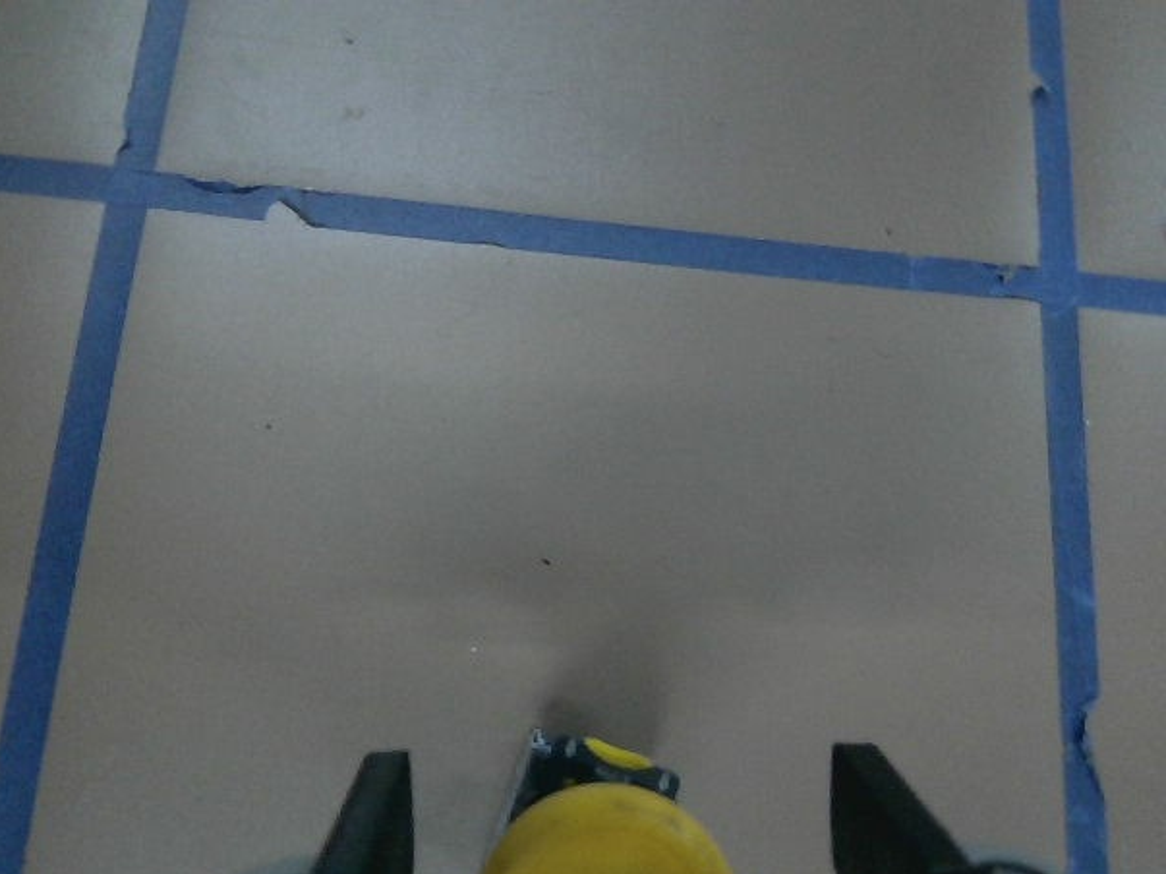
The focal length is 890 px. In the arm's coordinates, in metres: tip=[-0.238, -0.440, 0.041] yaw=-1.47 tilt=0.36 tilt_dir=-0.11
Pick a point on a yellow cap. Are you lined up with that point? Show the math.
Yellow cap: pixel (606, 855)
Spot straight below the gripper: (607, 785)
Error right in the image ≈ -0.001 m
Error up in the image ≈ -0.011 m
Image right, in the arm's axes = (cos(yaw), sin(yaw)) = (cos(-1.47), sin(-1.47)) = (0.101, -0.995)
Image up, in the arm's axes = (-sin(yaw), cos(yaw)) = (0.995, 0.101)
Move = error right × image right + error up × image up = -0.001 × (0.101, -0.995) + (-0.011) × (0.995, 0.101) = (-0.011, 0.000) m
New position = tip + move = (-0.238, -0.440) + (-0.011, 0.000) = (-0.249, -0.440) m
Length of the move = √((-0.011)² + 0.000²) = 0.011 m
Lined up (within 0.02 m)? 0.011 < 0.02, so yes
